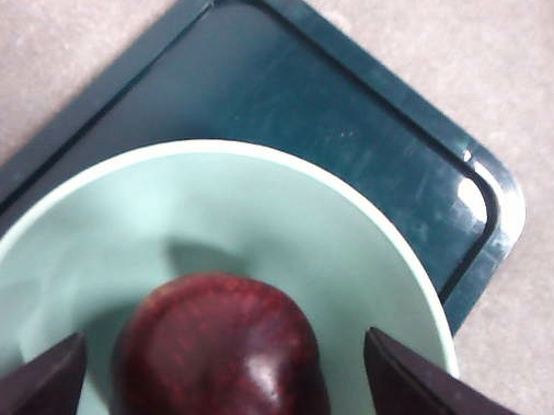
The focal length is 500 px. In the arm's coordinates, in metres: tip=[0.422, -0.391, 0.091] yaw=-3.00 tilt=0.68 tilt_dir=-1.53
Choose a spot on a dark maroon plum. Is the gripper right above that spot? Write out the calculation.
Dark maroon plum: pixel (219, 378)
Going straight down, the gripper lands at: (231, 344)
Gap right in the picture ≈ -0.003 m
Gap up in the picture ≈ -0.008 m
Picture right, in the arm's axes = (cos(yaw), sin(yaw)) = (cos(-3.00), sin(-3.00)) = (-0.990, -0.141)
Picture up, in the arm's axes = (-sin(yaw), cos(yaw)) = (0.141, -0.990)
Move = gap right × picture right + gap up × picture up = -0.003 × (-0.990, -0.141) + (-0.008) × (0.141, -0.990) = (0.002, 0.008) m
New position = tip + move = (0.422, -0.391) + (0.002, 0.008) = (0.424, -0.383) m
Distance to move = √(0.002² + 0.008²) = 0.008 m
Lined up (within 0.02 m)? 0.008 < 0.02, so yes
